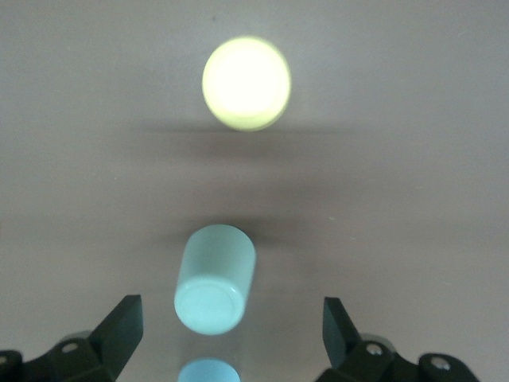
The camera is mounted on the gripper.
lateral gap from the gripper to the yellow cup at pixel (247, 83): right by 0.6cm
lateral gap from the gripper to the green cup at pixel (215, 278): left by 2.1cm
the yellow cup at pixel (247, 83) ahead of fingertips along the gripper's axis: 4.3cm
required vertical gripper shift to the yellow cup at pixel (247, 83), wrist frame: up by 12.4cm
